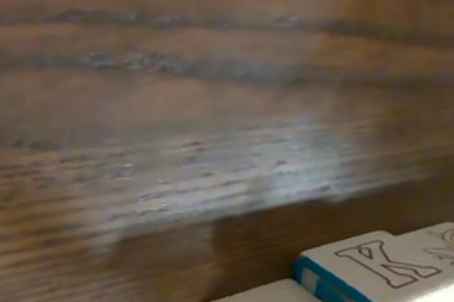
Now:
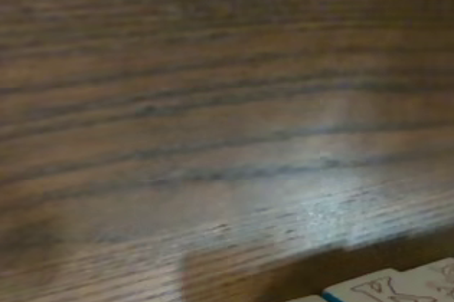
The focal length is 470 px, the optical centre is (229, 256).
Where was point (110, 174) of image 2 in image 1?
[32, 42]
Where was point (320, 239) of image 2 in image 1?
[317, 178]
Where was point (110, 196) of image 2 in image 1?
[32, 76]
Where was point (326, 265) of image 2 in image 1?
[321, 213]
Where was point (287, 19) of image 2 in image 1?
out of view
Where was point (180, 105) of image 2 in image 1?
out of view
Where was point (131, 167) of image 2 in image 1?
[66, 36]
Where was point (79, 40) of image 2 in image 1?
out of view
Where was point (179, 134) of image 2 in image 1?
out of view
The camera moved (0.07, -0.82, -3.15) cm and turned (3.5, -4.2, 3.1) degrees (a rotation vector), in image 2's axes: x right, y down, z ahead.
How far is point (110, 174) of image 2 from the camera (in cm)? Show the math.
In image 1: (32, 42)
Lens distortion: small
Corrected for the turn = (32, 42) rotated by (-3.5, 4.2, -3.1) degrees = (66, 90)
Parallax in y = 90 - 174 = -84 px
Pixels from centre = 90 - 256 = -166 px
Depth = (focal length * move down - pixels from centre * move ahead) / parallax = (470 * (-0.82) - (-166) * (-3.15)) / (-84) = (-385.4 - 522.9) / (-84) = -908.3 / (-84) = 10.8 cm
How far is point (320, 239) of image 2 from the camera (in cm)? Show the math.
In image 1: (317, 178)
Lens distortion: small
Corrected for the turn = (317, 178) rotated by (-3.5, 4.2, -3.1) degrees = (349, 201)
Parallax in y = 201 - 239 = -38 px
Pixels from centre = 201 - 256 = -55 px
Depth = (focal length * move down - pixels from centre * move ahead) / parallax = (470 * (-0.82) - (-55) * (-3.15)) / (-38) = (-385.4 - 173.25) / (-38) = -558.65 / (-38) = 14.7 cm
